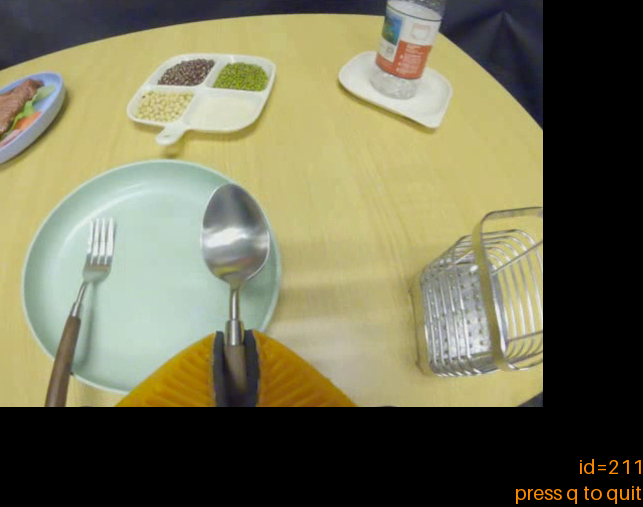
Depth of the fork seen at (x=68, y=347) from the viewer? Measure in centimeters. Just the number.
16.5
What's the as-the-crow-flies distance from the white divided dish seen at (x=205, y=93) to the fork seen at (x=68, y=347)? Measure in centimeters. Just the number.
33.5
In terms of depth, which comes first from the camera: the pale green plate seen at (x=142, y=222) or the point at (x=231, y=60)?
pale green plate seen at (x=142, y=222)
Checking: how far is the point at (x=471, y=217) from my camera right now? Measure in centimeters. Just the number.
27.1
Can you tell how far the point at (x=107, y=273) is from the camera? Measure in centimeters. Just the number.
23.3
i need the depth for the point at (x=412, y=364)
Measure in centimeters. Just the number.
19.4
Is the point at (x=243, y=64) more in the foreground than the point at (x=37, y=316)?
No.
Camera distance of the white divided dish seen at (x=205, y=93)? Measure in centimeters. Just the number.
36.2
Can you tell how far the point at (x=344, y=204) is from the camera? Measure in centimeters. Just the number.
28.2
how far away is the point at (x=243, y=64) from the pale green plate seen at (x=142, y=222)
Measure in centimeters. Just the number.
28.6
